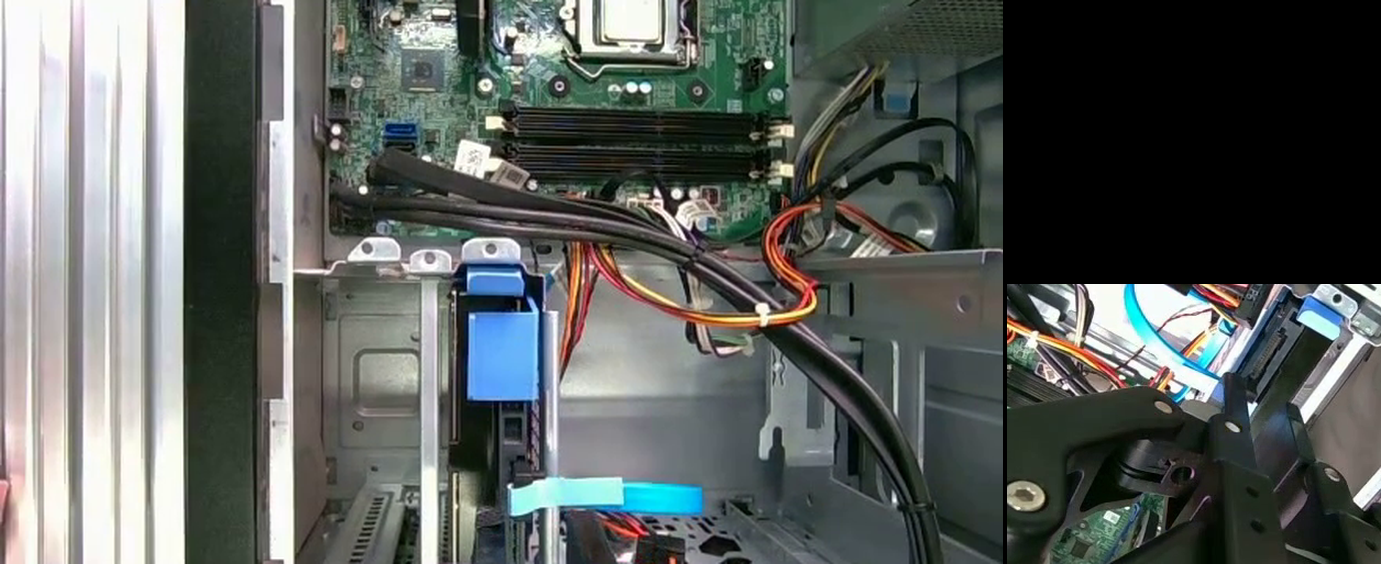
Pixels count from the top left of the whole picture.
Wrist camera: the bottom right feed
what's the real distance the black plug at (1265, 362) to point (1366, 304)
Reply in plain English.
It's about 44 millimetres.
Are the camera and the black plug at (1265, 362) separated by more than 70 millimetres?
Yes
Please tell me the depth of point (1338, 480) as seen from the camera. Reply in plain English.
Around 123 millimetres.
